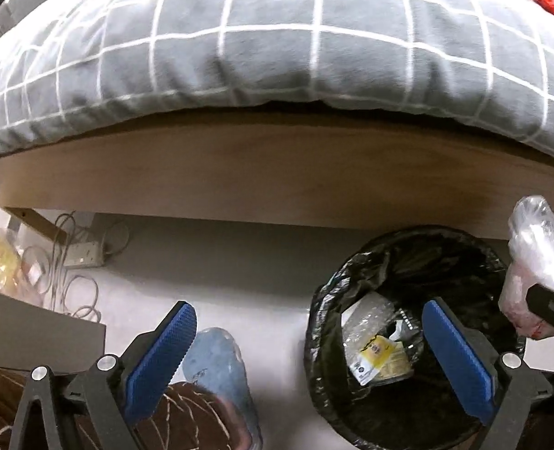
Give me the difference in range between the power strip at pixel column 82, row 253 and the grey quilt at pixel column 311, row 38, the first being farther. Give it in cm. Depth difference is 50.0 cm.
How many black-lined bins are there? There is one black-lined bin.
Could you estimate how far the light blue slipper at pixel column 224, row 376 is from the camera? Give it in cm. Roughly 44.3 cm from the viewpoint.
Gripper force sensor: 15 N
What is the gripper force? The gripper force is 15 N.
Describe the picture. A gripper with blue pads faces a bed with a checked cover, with a black-lined bin holding some rubbish and a blue slipper on the pale floor.
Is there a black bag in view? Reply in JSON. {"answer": "yes"}
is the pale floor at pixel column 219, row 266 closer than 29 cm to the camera no
